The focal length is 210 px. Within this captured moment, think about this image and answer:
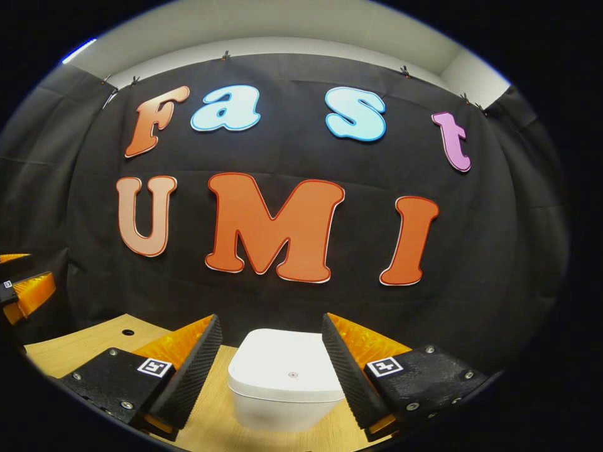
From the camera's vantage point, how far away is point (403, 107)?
0.526m

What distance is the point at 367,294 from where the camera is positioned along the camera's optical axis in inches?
20.70

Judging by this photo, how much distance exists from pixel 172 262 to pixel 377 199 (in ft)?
2.121

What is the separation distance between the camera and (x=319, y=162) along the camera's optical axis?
51.8cm

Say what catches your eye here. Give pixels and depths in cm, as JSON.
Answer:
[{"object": "white garbage bin", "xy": [284, 380], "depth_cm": 21.0}]

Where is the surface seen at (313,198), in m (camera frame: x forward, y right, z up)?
(0.515, 0.033, 0.080)

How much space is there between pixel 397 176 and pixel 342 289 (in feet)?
1.302

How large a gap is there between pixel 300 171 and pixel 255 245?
0.252 meters

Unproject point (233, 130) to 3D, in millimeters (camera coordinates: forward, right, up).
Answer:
(513, -191, 328)

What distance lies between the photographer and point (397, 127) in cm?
52.6

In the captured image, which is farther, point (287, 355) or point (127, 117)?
point (127, 117)

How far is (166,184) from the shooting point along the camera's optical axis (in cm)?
50.9

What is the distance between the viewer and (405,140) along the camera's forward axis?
1.724 ft

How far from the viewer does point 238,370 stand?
0.217 meters

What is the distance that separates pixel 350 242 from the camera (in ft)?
1.706

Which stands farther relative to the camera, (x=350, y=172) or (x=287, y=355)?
(x=350, y=172)

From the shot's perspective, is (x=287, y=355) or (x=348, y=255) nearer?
(x=287, y=355)

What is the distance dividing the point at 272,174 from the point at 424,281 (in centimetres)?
58.0
